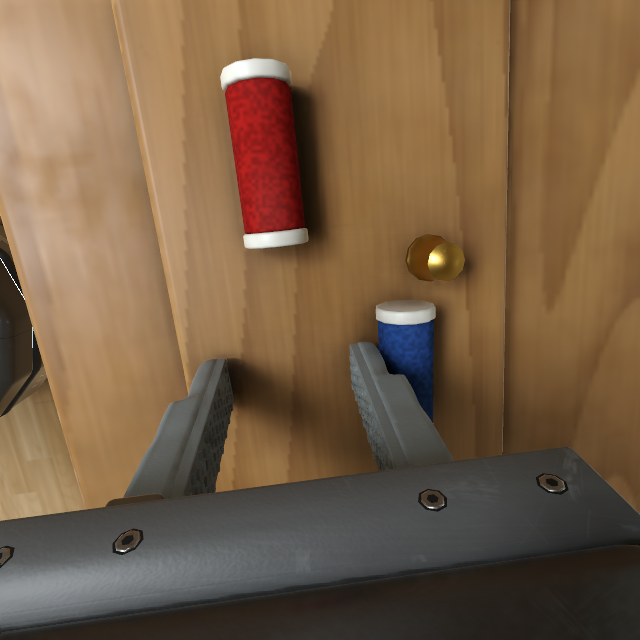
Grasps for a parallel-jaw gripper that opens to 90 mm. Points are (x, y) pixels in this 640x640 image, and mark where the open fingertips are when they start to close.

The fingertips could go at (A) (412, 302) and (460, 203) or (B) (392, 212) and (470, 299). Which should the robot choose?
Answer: B

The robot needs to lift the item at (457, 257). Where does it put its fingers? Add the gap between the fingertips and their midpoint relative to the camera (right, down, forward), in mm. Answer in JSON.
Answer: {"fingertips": [[387, 245], [474, 266]], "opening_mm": 37, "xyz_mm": [44, -25, 156]}

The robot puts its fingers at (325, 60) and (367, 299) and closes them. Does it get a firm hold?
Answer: No

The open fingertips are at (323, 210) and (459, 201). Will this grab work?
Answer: No

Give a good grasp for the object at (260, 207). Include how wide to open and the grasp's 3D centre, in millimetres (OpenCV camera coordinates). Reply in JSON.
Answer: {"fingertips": [[204, 171], [328, 158]], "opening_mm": 44, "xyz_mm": [-19, -55, 142]}

